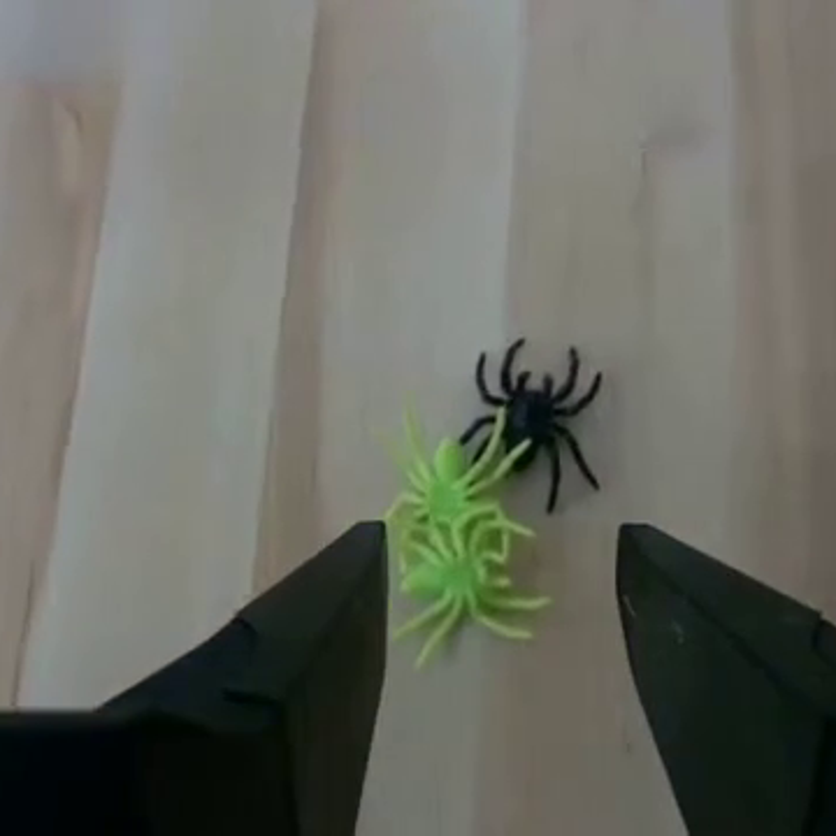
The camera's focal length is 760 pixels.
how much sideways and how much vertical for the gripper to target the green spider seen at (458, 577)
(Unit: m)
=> 0.006 m to the left, 0.019 m down
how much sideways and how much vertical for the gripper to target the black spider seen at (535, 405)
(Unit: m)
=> 0.008 m to the right, 0.010 m up
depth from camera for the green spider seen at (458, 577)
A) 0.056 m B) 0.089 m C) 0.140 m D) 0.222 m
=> C)
